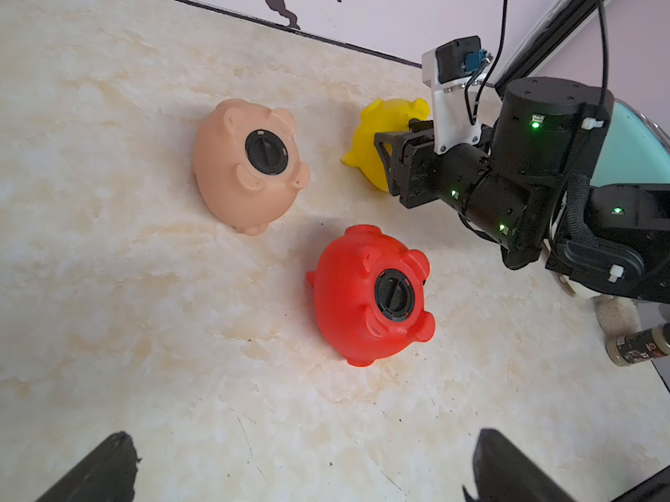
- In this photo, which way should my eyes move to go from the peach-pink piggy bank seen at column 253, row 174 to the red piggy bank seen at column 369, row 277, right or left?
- Right
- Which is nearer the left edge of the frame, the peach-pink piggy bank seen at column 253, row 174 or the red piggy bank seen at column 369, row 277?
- The peach-pink piggy bank
